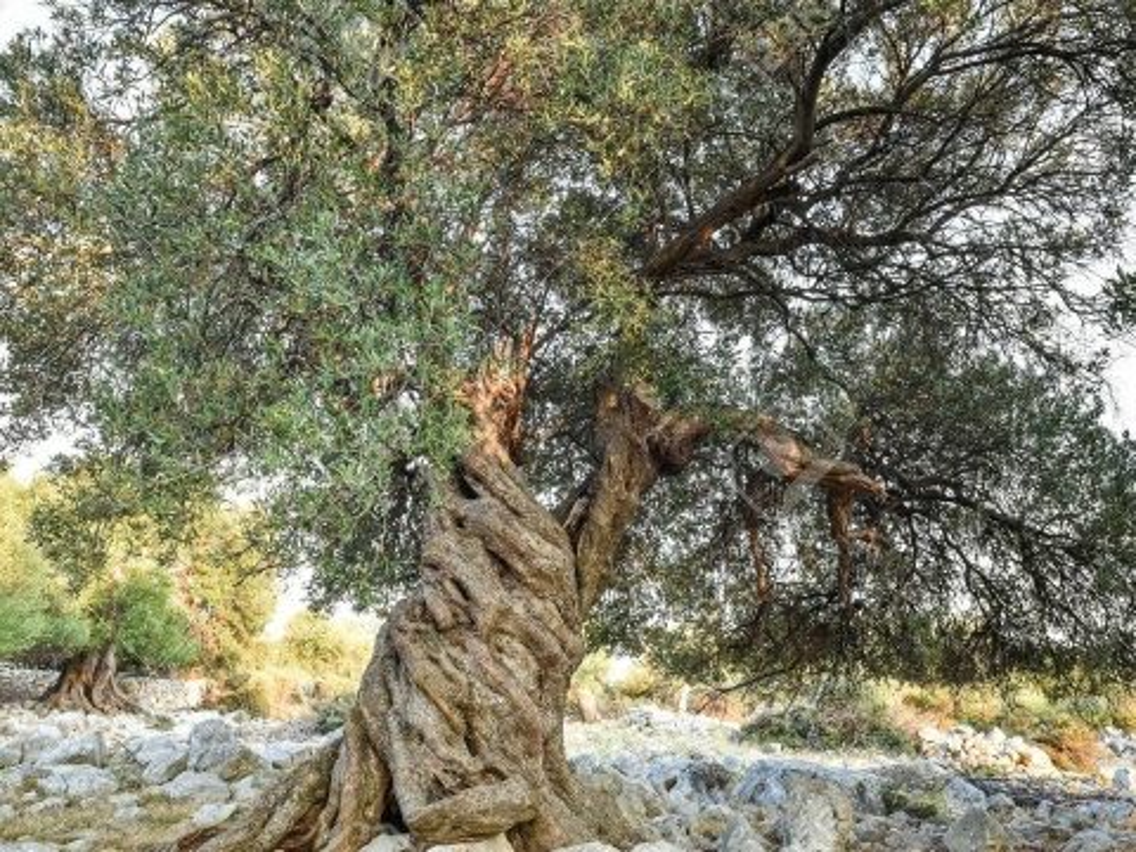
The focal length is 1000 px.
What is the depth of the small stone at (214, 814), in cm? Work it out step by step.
Edges: (192, 815), (234, 813)
Physical size ≈ 35.9 cm
Size in the image = √((234 - 192)² + (815 - 813)²) = 42 px
Distance = focal length × physical size / size in the image = 1000 × 35.9 / 42 = 854.8 cm
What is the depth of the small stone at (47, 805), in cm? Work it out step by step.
Edges: (28, 806), (67, 801)
Physical size ≈ 36.3 cm
Size in the image = √((67 - 28)² + (806 - 801)²) = 39 px
Distance = focal length × physical size / size in the image = 1000 × 36.3 / 39 = 930.8 cm
